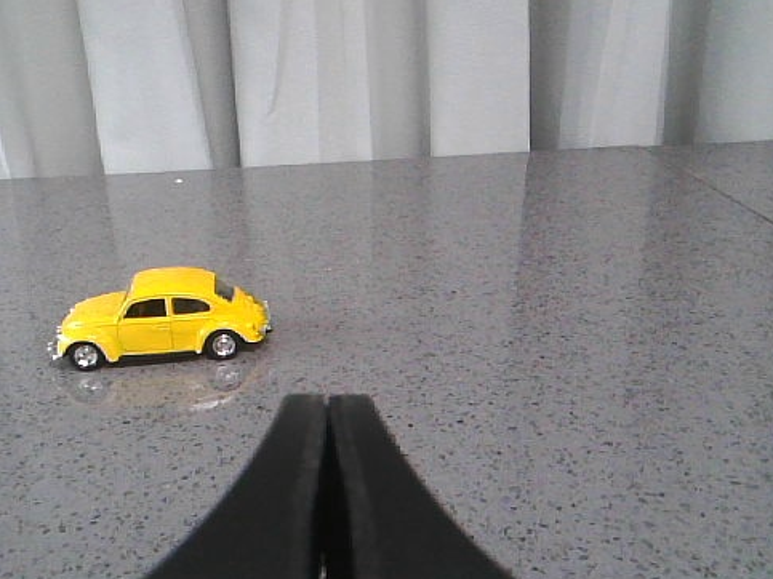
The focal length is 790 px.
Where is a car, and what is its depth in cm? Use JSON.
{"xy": [173, 307], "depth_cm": 39.6}
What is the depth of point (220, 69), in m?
0.734
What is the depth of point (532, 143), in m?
0.775
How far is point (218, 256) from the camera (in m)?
0.539
